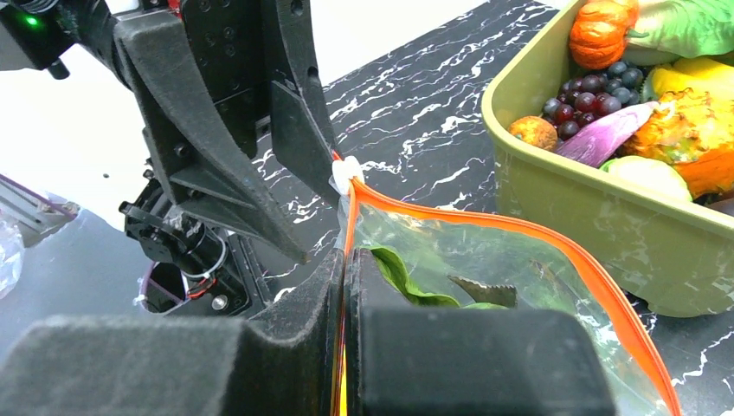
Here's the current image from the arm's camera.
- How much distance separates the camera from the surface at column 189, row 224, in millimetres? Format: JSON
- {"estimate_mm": 421}
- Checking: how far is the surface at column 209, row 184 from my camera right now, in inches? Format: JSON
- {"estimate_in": 7.4}
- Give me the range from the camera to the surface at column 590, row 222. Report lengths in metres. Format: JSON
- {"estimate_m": 0.310}
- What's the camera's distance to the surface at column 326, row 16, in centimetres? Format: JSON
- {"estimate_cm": 67.8}
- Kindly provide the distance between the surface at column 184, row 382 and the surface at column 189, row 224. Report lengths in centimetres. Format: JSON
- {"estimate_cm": 43.2}
